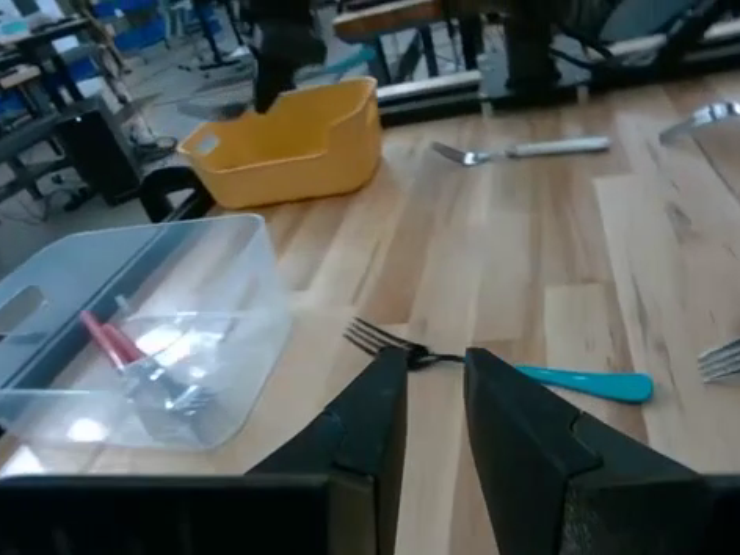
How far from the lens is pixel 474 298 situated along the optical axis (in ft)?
1.121

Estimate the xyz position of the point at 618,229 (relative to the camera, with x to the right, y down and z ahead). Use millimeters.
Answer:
(181, -35, 360)

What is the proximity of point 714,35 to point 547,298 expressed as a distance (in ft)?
1.510

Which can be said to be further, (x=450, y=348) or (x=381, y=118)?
(x=381, y=118)

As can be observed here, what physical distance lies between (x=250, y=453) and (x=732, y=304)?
28.5 centimetres

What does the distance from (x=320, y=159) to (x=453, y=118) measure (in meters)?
0.213

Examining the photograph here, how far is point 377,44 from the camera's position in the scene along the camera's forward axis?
64.06 inches

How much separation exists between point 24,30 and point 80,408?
4439 millimetres

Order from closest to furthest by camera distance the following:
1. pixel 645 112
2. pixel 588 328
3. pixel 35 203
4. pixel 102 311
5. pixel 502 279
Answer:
pixel 588 328 < pixel 502 279 < pixel 102 311 < pixel 645 112 < pixel 35 203

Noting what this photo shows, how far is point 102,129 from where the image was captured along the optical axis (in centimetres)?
320.1

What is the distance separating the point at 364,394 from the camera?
0.080m

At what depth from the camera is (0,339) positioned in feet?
1.207

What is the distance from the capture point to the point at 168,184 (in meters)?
0.605

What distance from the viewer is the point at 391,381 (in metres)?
0.085

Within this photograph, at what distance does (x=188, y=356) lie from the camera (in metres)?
0.373

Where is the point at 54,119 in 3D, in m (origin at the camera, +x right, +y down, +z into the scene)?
(-1.978, -0.988, 3.269)

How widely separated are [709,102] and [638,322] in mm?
332

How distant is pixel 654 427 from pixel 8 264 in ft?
11.618

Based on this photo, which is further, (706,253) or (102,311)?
(102,311)

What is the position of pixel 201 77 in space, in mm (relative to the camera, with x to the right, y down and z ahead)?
(-1758, -2093, 5409)

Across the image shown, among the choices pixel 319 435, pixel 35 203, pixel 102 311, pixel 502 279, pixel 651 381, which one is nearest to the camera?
pixel 319 435

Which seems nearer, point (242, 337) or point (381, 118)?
point (242, 337)

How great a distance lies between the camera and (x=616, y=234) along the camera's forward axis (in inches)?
14.05
